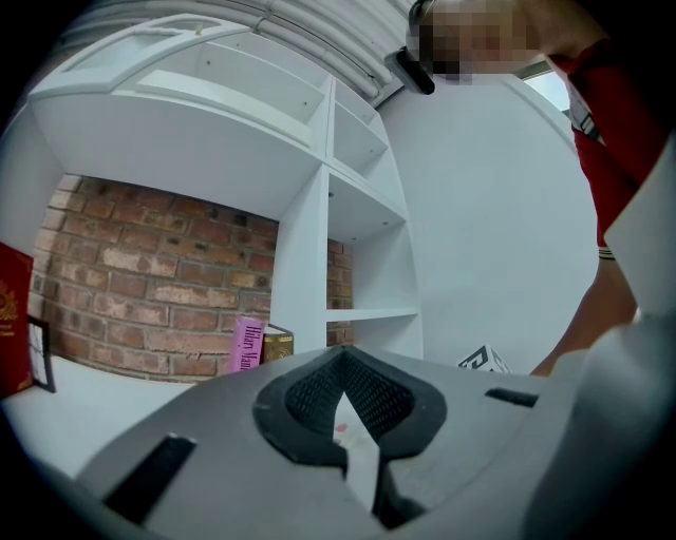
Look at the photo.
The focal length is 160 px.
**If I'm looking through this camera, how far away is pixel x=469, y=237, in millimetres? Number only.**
546

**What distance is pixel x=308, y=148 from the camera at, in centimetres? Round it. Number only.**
24

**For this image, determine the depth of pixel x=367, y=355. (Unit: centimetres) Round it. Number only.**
10

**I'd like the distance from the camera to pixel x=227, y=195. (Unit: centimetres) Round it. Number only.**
31

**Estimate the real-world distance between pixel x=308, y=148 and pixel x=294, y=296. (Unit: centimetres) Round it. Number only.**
26

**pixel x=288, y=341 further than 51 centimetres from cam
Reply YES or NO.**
NO.

